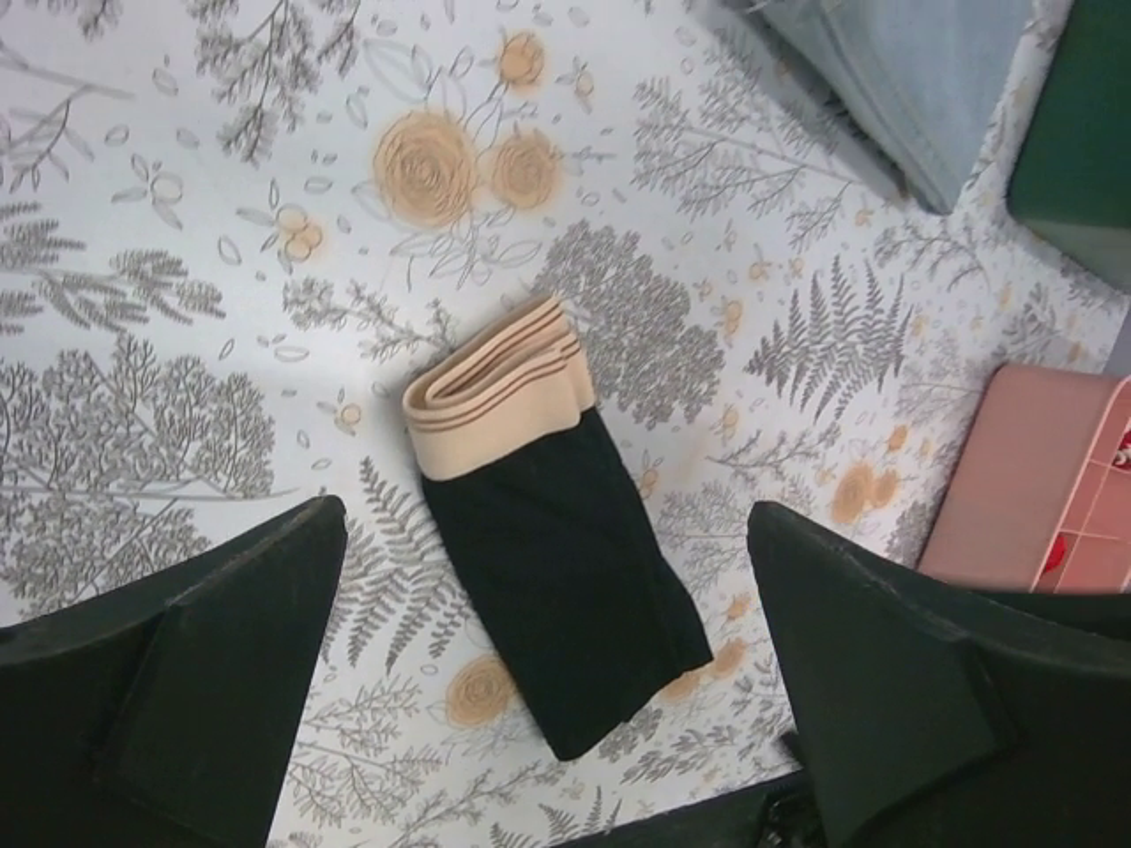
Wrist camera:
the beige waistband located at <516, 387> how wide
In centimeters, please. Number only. 4.5
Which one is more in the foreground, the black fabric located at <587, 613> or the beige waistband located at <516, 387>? beige waistband
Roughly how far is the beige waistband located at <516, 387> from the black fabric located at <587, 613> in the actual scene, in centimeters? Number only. 13.3
